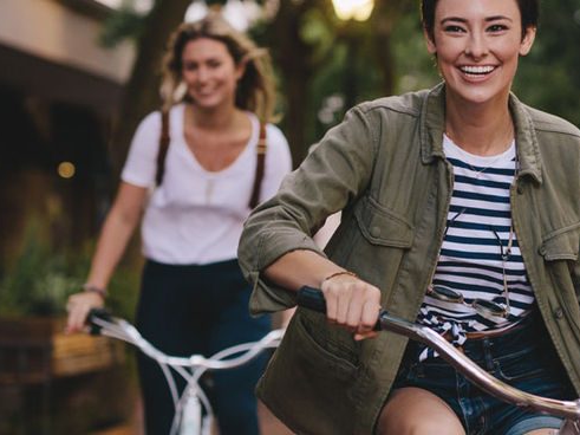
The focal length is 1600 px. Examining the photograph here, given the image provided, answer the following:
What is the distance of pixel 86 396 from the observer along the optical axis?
33.3 feet

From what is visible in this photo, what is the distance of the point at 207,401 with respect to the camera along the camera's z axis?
15.5 feet

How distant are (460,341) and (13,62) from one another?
1638 centimetres

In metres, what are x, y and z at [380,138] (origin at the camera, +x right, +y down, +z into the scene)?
(0.18, -0.16, 3.17)

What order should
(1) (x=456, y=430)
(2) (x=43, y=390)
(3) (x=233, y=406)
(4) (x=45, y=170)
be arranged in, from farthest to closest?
(4) (x=45, y=170), (2) (x=43, y=390), (3) (x=233, y=406), (1) (x=456, y=430)

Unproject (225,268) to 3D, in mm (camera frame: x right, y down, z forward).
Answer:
(-213, 170, 5304)

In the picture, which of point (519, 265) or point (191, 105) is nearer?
point (519, 265)

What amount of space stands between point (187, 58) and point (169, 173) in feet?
1.28

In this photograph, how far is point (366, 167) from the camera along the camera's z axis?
314 centimetres

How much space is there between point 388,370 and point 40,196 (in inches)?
893

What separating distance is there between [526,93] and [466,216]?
638 inches

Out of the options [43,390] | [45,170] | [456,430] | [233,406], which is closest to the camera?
[456,430]

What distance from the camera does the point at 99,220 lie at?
56.8 ft

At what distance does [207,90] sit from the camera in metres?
5.31

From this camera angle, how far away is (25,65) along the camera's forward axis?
19.4 m

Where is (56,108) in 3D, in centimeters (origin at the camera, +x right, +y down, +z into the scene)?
(-350, -164, 2438)

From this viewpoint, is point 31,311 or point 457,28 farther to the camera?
point 31,311

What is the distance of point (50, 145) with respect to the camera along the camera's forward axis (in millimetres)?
23414

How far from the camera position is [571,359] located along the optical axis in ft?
10.5

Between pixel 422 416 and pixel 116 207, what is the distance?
8.30ft

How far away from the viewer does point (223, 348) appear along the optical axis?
17.5 ft

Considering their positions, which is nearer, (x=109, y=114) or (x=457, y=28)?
(x=457, y=28)

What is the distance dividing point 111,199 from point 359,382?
7316 mm
